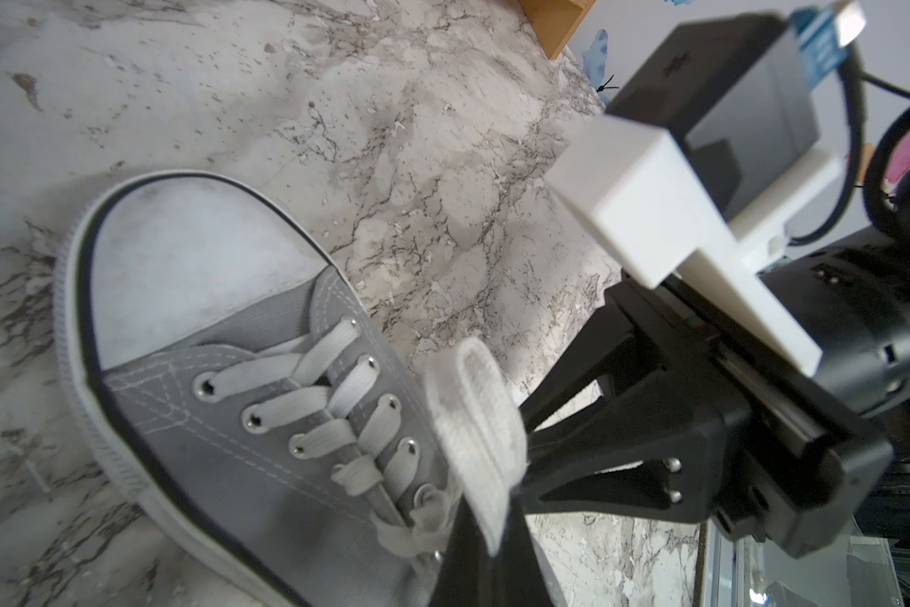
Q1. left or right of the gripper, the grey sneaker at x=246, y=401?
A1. left

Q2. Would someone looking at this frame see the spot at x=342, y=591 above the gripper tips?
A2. no

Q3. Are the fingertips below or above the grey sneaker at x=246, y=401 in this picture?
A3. below

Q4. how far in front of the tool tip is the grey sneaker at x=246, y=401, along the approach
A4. 2.2cm

